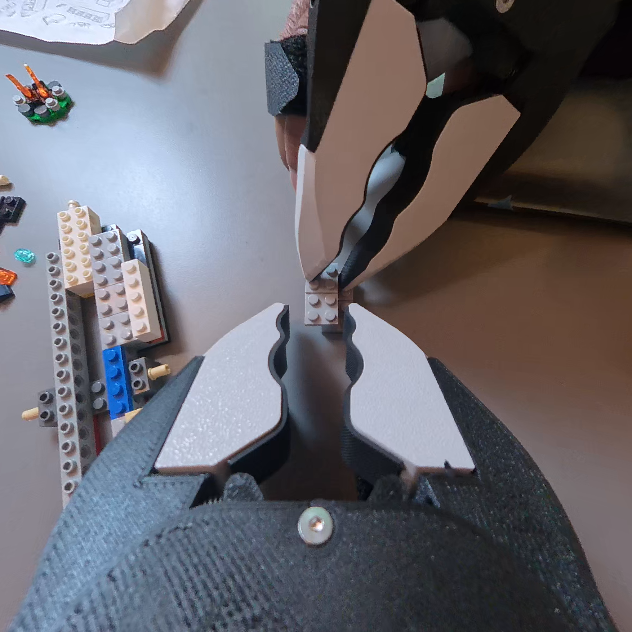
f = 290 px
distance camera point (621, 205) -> 0.162 metres
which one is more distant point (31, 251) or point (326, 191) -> Point (31, 251)
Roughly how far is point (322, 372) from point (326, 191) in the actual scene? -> 0.083 metres
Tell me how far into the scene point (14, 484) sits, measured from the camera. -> 0.129 metres
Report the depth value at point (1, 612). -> 0.112 metres
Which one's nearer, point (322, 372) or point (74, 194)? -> Point (322, 372)
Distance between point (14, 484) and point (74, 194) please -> 0.161 metres
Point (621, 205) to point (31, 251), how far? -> 0.334 metres
